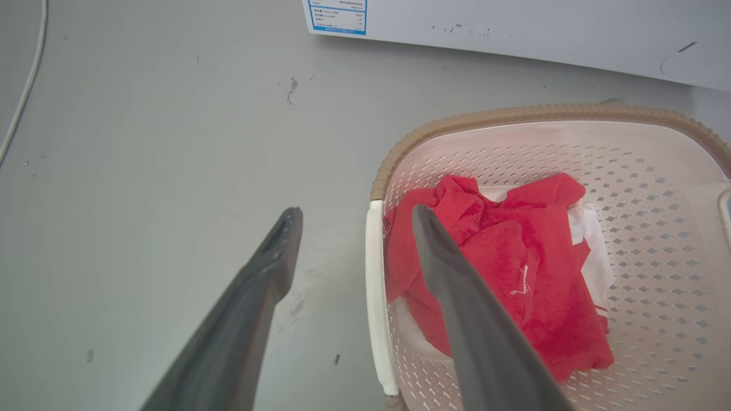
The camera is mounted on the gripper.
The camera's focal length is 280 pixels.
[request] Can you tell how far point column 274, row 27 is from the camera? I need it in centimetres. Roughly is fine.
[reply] approx. 45cm
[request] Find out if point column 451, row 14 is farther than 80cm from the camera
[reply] no
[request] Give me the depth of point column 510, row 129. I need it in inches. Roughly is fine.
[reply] approx. 9in
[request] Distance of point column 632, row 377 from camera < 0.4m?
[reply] yes
